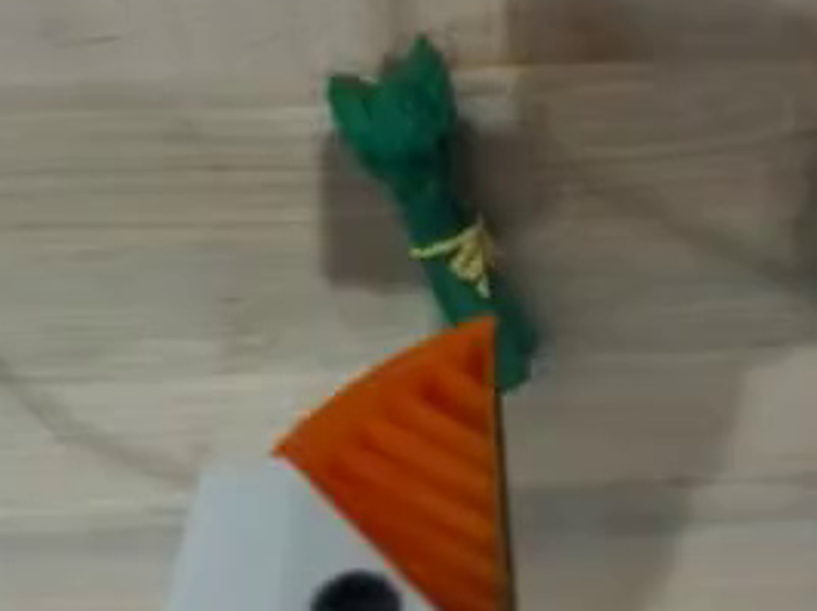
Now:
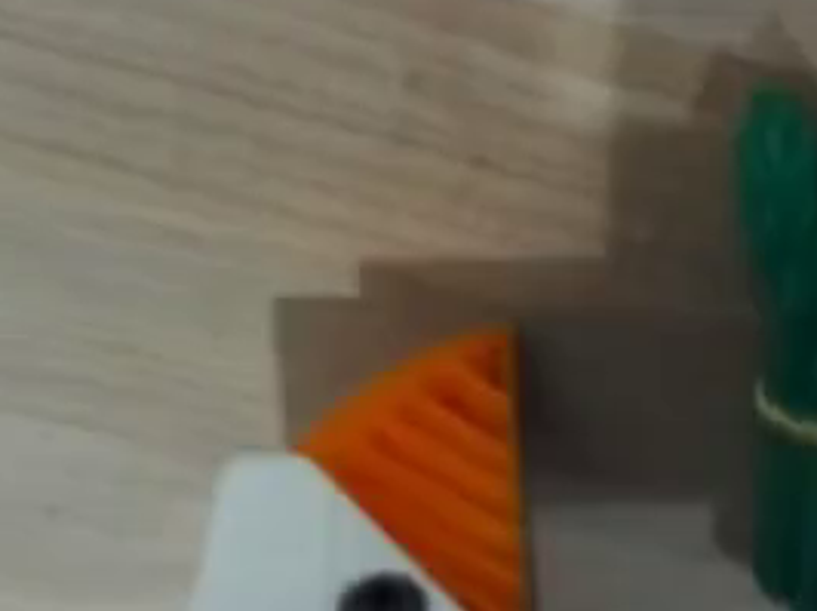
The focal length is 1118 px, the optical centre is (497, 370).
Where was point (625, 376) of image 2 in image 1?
[343, 264]
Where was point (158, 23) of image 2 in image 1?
[33, 148]
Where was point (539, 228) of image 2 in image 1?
[262, 195]
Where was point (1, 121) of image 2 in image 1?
out of view
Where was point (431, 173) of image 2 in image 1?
[195, 183]
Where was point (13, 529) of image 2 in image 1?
[42, 458]
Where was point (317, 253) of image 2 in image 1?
[152, 244]
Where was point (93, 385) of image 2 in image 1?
[60, 356]
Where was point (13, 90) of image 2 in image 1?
out of view
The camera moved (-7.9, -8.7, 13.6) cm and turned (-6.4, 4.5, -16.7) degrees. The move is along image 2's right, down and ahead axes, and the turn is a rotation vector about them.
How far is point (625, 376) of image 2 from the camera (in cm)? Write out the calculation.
Match in image 1: (343, 264)
Lens distortion: small
Without the rotation = (343, 264) rotated by (6.4, -4.5, 16.7) degrees = (307, 81)
Disparity in x = 307 - 625 = -318 px
Pixels from centre = 307 - 497 = -190 px
Depth = (focal length * move right - pixels from centre * move ahead) / disparity = (1118 * (-7.9) - (-190) * 13.6) / (-318) = (-8832.2 - (-2584)) / (-318) = -6248.2 / (-318) = 19.6 cm
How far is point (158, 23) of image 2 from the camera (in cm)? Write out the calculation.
Match in image 1: (33, 148)
Lens distortion: small
Without the rotation = (33, 148) rotated by (6.4, -4.5, 16.7) degrees = (18, -142)
Disparity in y = -142 - 23 = -165 px
Pixels from centre = -142 - 370 = -512 px
Depth = (focal length * move down - pixels from centre * move ahead) / disparity = (1118 * (-8.7) - (-512) * 13.6) / (-165) = (-9726.6 - (-6963.2)) / (-165) = -2763.4 / (-165) = 16.7 cm
